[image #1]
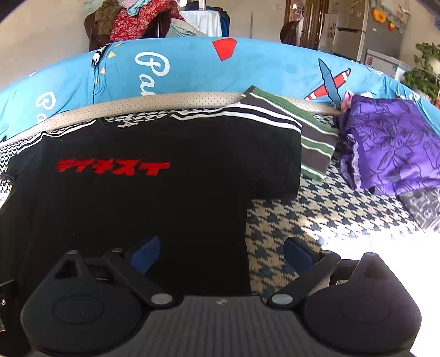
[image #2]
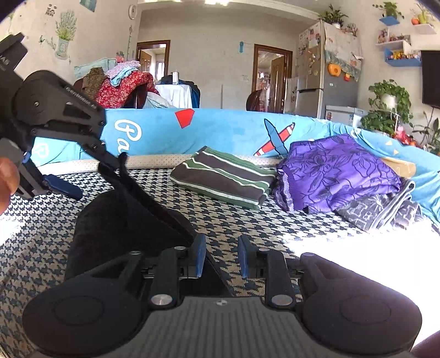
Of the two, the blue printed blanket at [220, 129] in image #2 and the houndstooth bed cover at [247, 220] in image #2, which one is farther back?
the blue printed blanket
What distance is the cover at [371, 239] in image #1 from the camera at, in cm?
Around 20.6 centimetres.
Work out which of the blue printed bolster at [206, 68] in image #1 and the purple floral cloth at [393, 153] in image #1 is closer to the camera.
Should be the purple floral cloth.
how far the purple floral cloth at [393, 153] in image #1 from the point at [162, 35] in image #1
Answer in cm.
I get 140.2 centimetres.
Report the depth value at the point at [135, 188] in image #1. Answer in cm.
About 25.3 centimetres.
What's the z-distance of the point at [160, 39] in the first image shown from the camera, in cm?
Roughly 37.3 centimetres from the viewpoint.
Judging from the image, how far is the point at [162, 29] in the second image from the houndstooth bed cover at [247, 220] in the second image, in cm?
roughly 447.2 centimetres
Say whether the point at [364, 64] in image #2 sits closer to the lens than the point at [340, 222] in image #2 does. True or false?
False.
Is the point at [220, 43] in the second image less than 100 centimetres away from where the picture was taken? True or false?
False.
